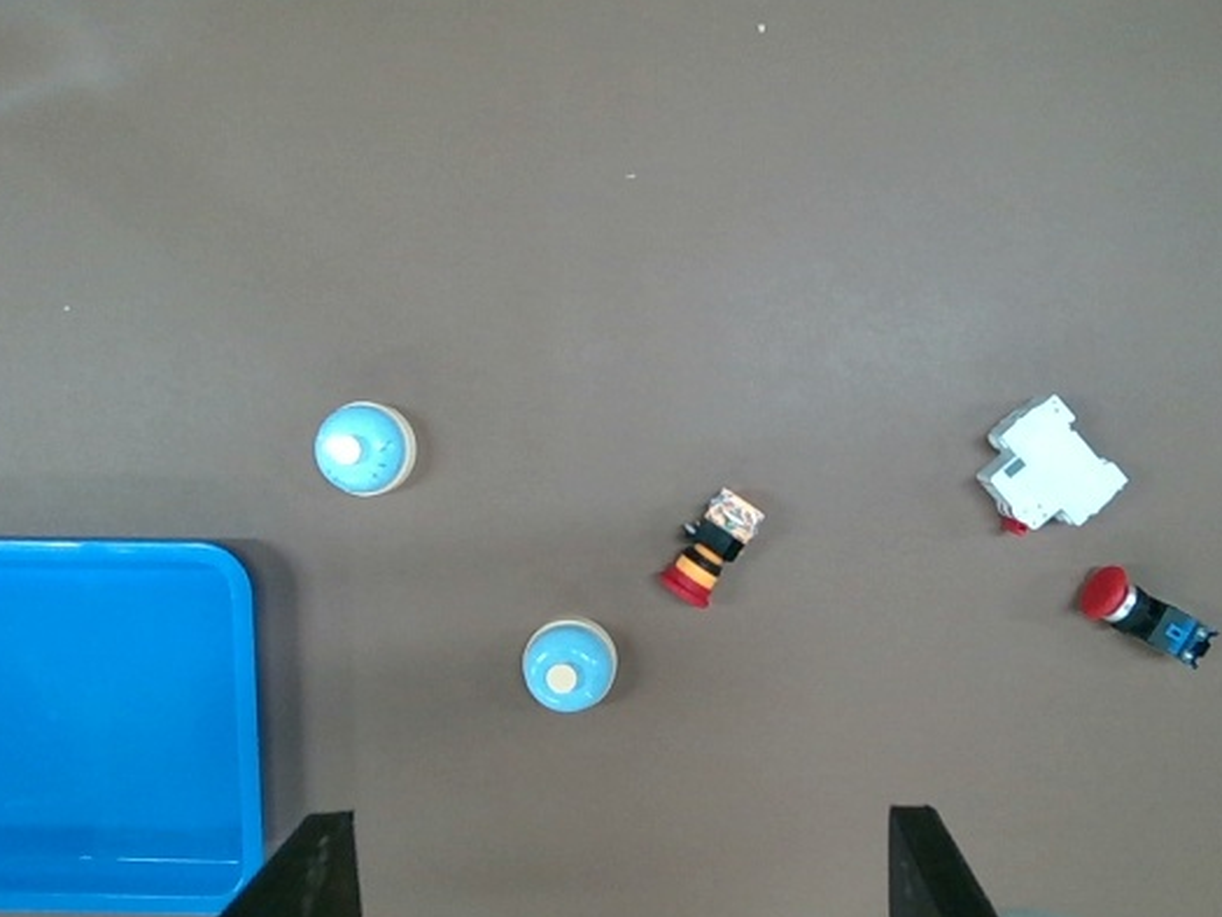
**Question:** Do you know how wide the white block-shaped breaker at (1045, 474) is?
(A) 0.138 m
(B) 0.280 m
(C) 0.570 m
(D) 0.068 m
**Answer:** D

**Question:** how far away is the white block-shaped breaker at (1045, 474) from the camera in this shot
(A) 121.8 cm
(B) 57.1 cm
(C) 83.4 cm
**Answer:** B

